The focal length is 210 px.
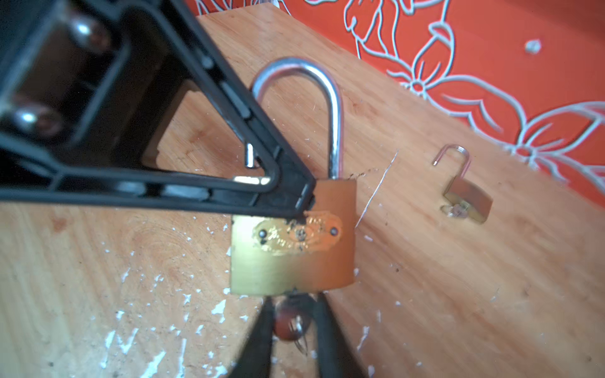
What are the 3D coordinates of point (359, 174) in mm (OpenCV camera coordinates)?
(95, -11, 315)

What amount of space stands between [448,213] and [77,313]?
1.393 feet

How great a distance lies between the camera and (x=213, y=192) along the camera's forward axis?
0.211 feet

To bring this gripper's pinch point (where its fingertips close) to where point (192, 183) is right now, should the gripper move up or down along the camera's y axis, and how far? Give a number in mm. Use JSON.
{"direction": "up", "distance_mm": 50}

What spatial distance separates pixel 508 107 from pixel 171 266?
59.3cm

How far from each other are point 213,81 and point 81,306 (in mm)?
240

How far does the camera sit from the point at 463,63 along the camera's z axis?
0.412 meters

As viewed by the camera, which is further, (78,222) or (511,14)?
(511,14)

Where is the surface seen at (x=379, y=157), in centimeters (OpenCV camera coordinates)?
(13.6, -3.8, 34.2)

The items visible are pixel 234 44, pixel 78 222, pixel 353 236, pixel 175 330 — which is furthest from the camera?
pixel 234 44

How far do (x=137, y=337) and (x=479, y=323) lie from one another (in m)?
0.334

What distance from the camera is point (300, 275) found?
77mm

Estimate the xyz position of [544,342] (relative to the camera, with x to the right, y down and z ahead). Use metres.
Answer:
(0.265, 0.160, 0.226)

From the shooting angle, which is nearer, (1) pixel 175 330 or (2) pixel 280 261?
(2) pixel 280 261

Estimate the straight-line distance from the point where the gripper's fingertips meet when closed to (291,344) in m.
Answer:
0.130

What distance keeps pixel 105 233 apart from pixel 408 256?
336 millimetres

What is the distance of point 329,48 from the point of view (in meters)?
0.524

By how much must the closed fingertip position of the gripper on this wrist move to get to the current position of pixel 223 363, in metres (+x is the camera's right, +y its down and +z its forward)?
(-0.059, 0.092, 0.084)

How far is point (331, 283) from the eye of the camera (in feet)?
0.261

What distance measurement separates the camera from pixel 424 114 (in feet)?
1.402

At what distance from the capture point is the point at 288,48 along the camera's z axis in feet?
1.603

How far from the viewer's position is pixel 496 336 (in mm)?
222

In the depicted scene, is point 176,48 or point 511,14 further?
point 511,14

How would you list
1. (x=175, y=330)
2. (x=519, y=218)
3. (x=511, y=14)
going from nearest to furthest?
1. (x=175, y=330)
2. (x=519, y=218)
3. (x=511, y=14)

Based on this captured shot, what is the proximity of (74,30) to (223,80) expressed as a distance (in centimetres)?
3.2

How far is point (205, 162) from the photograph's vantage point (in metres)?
0.285

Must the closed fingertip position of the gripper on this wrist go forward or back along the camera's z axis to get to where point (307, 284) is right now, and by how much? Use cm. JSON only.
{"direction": "back", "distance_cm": 1.7}
